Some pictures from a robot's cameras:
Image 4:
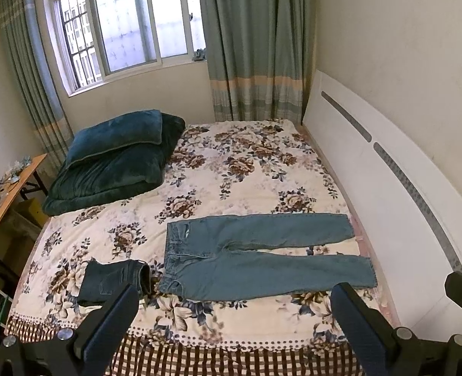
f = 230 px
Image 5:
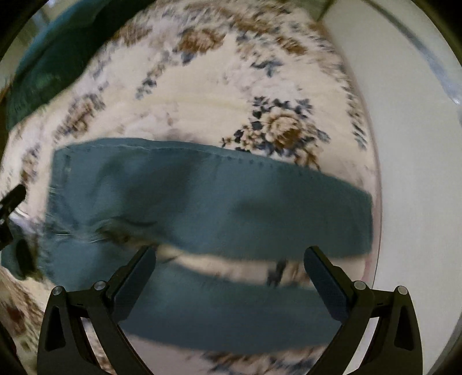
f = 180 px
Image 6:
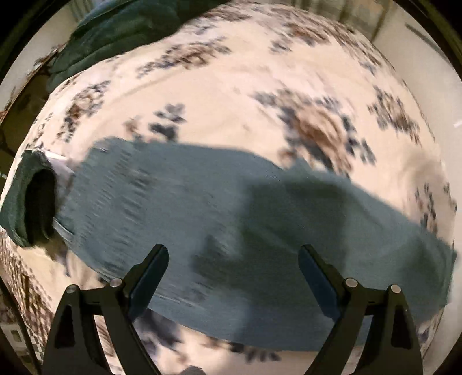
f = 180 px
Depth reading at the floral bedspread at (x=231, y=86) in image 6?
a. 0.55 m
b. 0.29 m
b
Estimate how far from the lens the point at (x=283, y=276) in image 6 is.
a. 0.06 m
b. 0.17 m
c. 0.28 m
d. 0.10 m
b
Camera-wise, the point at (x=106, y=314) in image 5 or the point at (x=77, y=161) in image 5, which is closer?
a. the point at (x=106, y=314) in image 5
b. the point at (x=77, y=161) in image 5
a
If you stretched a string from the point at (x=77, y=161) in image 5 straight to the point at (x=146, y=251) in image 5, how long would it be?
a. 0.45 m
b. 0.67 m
a
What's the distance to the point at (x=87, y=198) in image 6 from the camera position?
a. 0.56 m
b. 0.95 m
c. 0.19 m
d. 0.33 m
c
